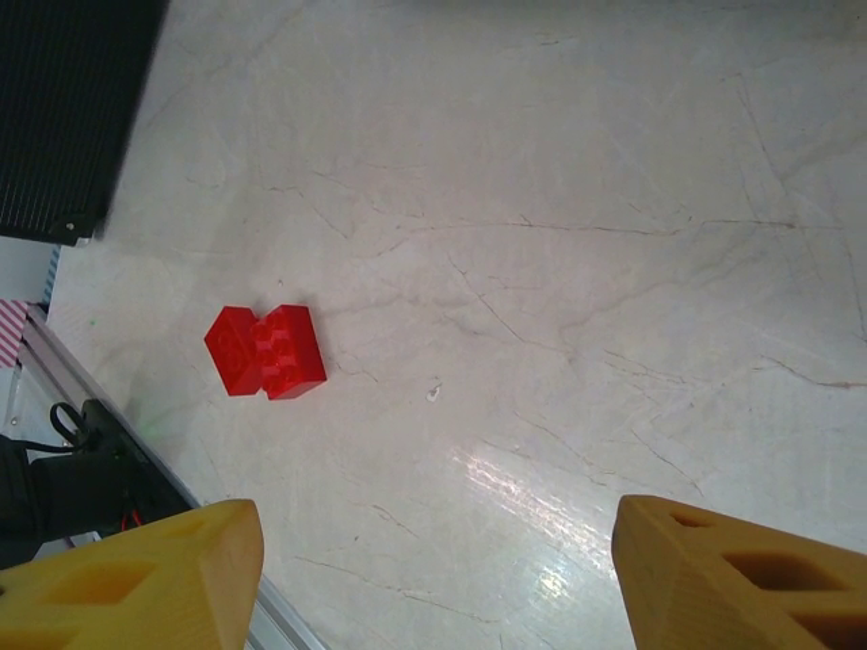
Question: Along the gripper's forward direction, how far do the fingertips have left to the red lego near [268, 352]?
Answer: I'd say 20 cm.

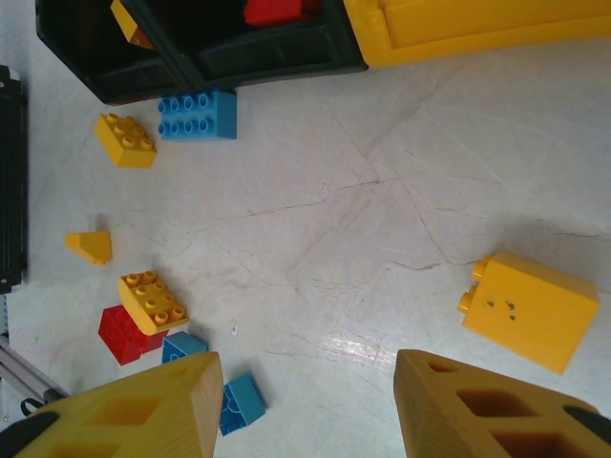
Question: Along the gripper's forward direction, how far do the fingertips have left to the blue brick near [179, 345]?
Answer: I'd say 16 cm.

